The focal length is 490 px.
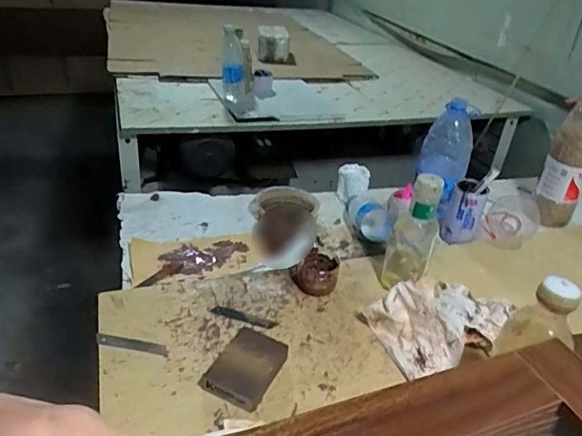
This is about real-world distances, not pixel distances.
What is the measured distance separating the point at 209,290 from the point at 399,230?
12.15 inches

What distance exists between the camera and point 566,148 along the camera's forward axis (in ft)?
3.191

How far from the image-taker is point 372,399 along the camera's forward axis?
300mm

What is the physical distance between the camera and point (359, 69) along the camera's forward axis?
76.22 inches

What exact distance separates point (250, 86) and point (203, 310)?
0.927 metres

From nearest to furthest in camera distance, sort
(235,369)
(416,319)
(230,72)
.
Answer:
(235,369), (416,319), (230,72)

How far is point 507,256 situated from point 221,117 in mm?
802

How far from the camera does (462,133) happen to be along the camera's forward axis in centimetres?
95.3

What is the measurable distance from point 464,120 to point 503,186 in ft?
1.048

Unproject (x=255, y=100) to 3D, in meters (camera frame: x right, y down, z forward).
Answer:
(-0.106, -0.355, 1.475)

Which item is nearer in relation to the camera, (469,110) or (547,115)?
(469,110)

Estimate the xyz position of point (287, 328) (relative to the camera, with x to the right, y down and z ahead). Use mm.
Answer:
(-5, 160, 704)

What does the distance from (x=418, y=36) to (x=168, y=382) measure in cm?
223.5

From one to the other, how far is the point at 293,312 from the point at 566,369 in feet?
1.440

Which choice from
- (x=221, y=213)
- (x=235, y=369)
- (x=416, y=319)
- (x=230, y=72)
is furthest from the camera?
(x=230, y=72)

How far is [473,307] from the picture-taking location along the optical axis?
0.705 m

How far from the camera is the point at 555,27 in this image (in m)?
1.543

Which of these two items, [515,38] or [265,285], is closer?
[265,285]

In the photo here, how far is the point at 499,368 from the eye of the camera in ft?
1.086

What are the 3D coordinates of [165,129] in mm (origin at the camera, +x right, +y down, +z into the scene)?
(-326, -231, 1267)

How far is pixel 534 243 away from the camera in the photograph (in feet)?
3.109

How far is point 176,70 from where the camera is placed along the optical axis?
1.607 m

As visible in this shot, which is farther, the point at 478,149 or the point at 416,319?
the point at 478,149
